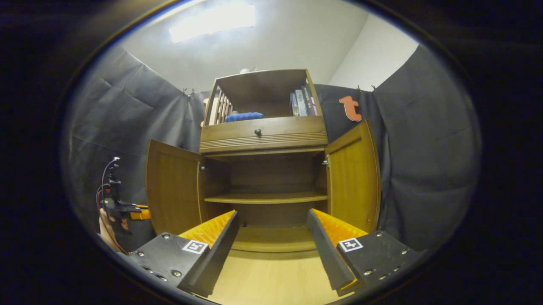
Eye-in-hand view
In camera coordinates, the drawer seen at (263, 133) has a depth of 55.5 cm.
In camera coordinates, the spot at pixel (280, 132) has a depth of 55.1 cm.
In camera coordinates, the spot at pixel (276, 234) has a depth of 71.9 cm.
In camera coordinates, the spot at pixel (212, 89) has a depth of 68.0 cm.
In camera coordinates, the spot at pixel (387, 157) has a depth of 81.7 cm.
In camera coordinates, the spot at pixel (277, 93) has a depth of 91.9 cm.
